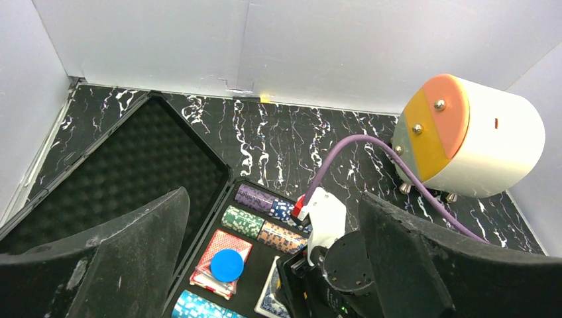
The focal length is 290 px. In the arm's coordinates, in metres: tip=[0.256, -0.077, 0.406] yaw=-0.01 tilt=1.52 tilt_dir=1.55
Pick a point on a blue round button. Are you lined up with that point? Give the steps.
Blue round button: at (227, 262)
Going straight down, the gripper lands at: (221, 309)
Error right in the picture: about 0.000 m
Error up in the picture: about 0.062 m
Picture right, in the arm's axes = (cos(yaw), sin(yaw)) = (cos(-0.01), sin(-0.01)) = (1.000, -0.010)
Picture up, in the arm's axes = (-sin(yaw), cos(yaw)) = (0.010, 1.000)
Move = error right * picture right + error up * picture up = 0.000 * (1.000, -0.010) + 0.062 * (0.010, 1.000) = (0.001, 0.062) m
New position = tip + move = (0.256, -0.077) + (0.001, 0.062) = (0.257, -0.015) m
Distance to move = sqrt(0.001^2 + 0.062^2) = 0.062 m
Lined up (within 0.02 m)? 0.062 >= 0.02, so no
